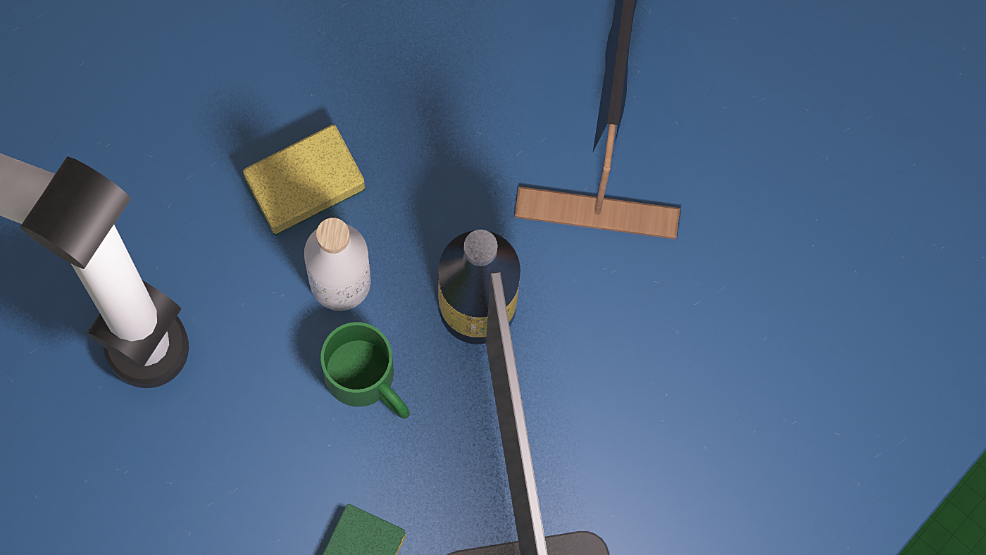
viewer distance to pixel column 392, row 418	3.35 m
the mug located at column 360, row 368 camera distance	3.36 m
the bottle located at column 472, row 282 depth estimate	3.15 m
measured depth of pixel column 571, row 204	3.38 m
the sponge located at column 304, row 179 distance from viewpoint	3.36 m
